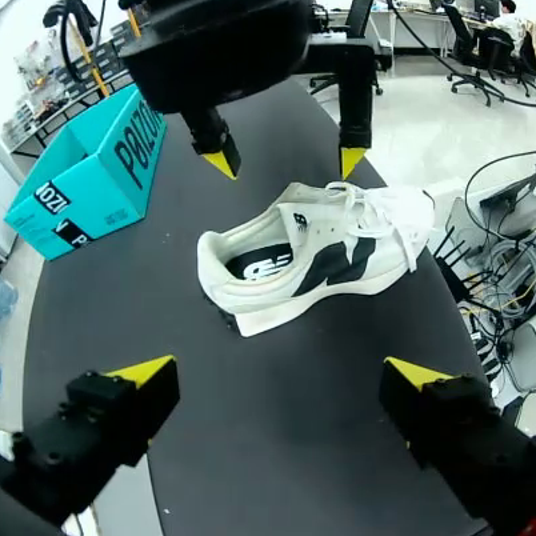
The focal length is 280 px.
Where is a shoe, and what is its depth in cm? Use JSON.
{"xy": [339, 238], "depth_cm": 26.5}
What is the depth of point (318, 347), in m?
0.292
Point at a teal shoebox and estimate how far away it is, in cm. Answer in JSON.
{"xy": [87, 187], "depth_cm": 37.1}
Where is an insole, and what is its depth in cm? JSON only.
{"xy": [262, 263], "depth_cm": 31.1}
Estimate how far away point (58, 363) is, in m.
0.335
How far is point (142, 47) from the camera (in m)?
0.062
